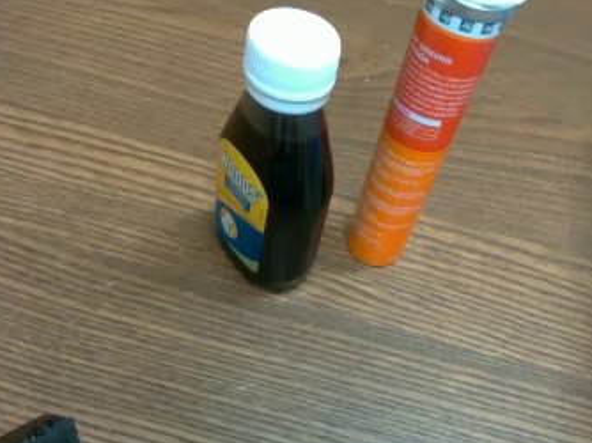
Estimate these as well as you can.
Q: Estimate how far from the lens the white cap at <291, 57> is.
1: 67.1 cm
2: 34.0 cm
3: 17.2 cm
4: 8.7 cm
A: 3
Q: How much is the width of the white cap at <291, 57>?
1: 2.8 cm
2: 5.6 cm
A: 1
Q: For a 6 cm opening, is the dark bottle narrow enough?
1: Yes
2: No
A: 1
